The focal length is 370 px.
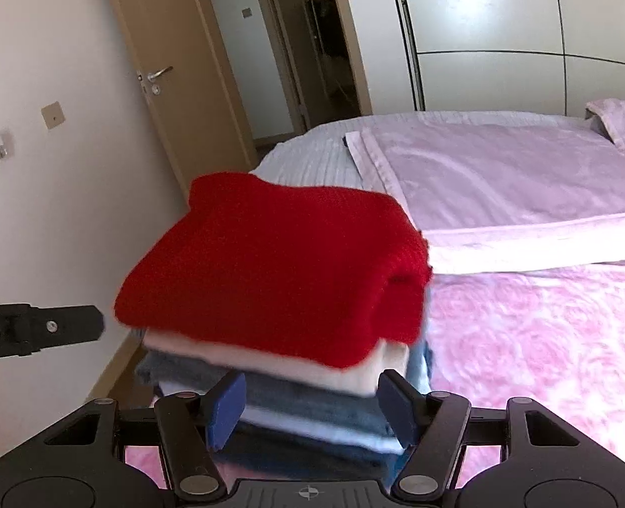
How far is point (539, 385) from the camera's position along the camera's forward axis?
16.82 inches

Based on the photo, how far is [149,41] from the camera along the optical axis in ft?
4.45

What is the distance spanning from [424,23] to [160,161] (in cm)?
144.5

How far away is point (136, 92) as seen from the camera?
1407mm

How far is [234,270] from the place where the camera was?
0.952 ft

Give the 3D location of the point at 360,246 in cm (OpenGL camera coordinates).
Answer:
(3.7, 0.6, -28.8)

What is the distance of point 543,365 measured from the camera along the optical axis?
1.474ft

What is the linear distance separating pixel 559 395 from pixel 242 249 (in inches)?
17.83

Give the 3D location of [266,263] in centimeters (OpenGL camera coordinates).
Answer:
(-3.6, -0.7, -28.8)

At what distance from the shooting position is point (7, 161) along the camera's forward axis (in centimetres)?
87.3

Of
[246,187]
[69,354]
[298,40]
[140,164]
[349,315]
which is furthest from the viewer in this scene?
[298,40]

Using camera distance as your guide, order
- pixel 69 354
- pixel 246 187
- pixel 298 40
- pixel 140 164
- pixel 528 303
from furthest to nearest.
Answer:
pixel 298 40, pixel 140 164, pixel 69 354, pixel 528 303, pixel 246 187

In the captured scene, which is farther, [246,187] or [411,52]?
[411,52]

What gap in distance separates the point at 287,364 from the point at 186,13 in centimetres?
193.9

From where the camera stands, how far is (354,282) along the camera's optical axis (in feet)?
0.84

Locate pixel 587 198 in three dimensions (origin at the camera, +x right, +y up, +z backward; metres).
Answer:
(0.521, 0.120, -0.565)

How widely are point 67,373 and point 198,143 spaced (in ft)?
3.99

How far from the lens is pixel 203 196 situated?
393 mm

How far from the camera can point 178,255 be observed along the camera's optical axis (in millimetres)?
325

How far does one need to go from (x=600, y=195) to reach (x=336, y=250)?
2.019ft

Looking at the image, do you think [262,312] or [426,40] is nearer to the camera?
[262,312]

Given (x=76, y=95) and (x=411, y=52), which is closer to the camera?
(x=76, y=95)

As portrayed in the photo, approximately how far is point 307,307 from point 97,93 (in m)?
1.45
